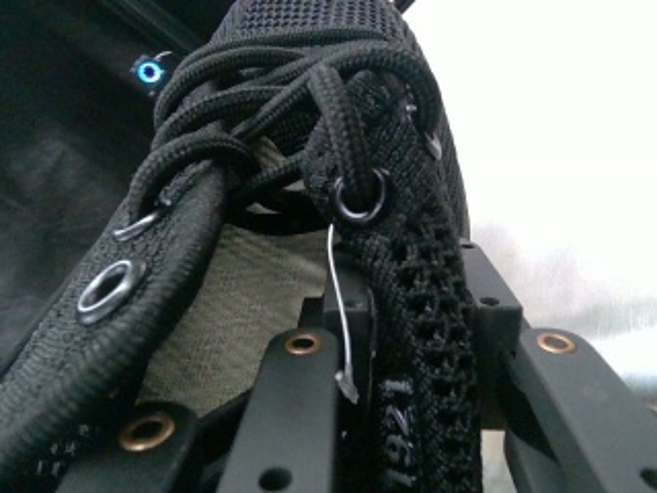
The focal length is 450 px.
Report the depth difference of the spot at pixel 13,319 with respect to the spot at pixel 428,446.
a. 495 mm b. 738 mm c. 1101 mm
c. 1101 mm
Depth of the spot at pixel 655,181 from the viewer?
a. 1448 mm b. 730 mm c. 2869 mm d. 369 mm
d. 369 mm
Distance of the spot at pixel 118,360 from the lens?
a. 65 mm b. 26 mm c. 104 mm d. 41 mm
a. 65 mm
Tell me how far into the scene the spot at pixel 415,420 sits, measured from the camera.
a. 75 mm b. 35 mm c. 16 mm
a. 75 mm
